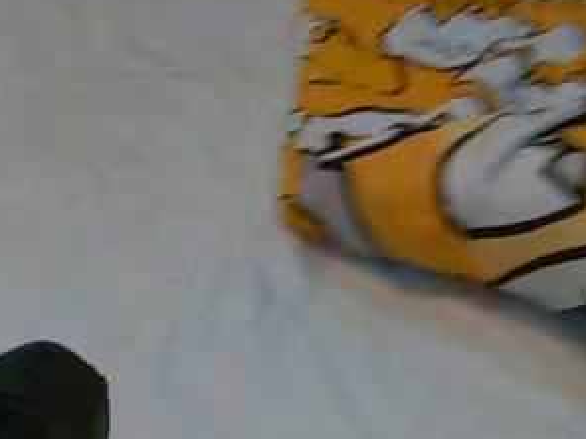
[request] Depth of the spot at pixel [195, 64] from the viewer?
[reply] Approx. 0.735 metres.
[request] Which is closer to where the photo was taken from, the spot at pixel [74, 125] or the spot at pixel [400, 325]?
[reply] The spot at pixel [400, 325].
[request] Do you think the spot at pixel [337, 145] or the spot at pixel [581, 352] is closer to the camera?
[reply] The spot at pixel [581, 352].
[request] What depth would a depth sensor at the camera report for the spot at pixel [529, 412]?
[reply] Approx. 0.353 metres.
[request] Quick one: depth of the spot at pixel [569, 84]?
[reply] Approx. 0.654 metres.
